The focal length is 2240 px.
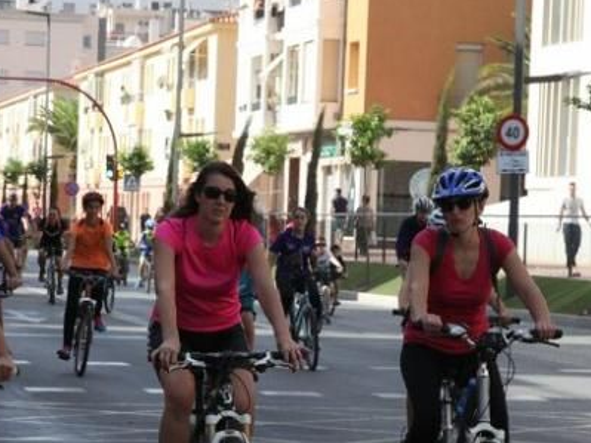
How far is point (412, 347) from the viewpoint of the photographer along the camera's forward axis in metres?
8.93

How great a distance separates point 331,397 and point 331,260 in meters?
6.62

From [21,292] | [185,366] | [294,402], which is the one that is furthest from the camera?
[21,292]

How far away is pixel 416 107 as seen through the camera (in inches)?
2740

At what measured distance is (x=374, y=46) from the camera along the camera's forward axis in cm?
6910

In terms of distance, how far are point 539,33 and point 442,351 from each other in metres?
49.5

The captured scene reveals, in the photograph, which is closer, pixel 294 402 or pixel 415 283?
pixel 415 283

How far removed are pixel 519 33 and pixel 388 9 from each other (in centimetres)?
2825

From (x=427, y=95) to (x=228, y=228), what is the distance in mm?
60953

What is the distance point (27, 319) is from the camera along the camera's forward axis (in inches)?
1217

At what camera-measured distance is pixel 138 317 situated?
105 ft

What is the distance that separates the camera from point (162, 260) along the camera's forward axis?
8.63 metres

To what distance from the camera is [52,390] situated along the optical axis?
18.7 metres

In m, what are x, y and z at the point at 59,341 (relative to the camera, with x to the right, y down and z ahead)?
(-2.78, 1.41, 26.34)

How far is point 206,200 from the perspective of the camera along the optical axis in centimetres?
867

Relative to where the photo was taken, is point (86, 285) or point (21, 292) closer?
point (86, 285)

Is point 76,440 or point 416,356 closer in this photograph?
point 416,356

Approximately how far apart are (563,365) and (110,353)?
4.85m

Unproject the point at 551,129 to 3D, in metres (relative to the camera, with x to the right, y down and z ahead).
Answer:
(6.54, -2.34, 57.24)

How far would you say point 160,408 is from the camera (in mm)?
16946

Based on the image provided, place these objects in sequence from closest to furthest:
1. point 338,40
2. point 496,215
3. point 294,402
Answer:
point 294,402 < point 496,215 < point 338,40

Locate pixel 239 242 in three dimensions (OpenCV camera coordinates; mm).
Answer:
(-221, 82, 8791)

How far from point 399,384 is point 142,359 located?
344cm
